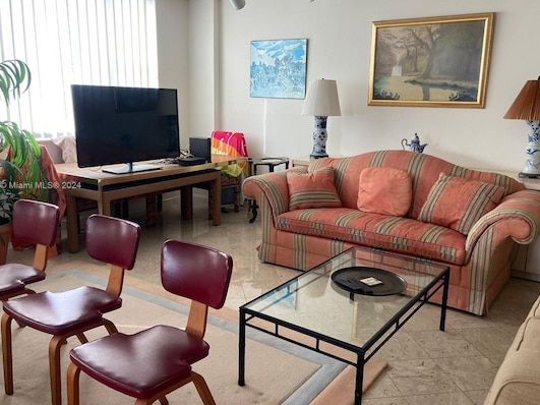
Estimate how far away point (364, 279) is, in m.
2.340
